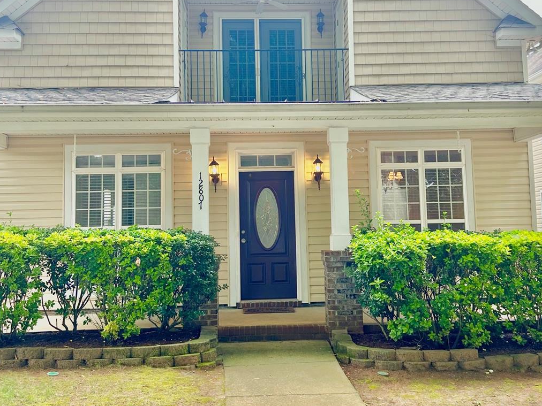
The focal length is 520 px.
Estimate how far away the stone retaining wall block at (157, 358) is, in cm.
532.0
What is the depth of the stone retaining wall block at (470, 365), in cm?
525.4
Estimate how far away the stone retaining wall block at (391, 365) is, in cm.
526.6
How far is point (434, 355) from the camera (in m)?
5.309
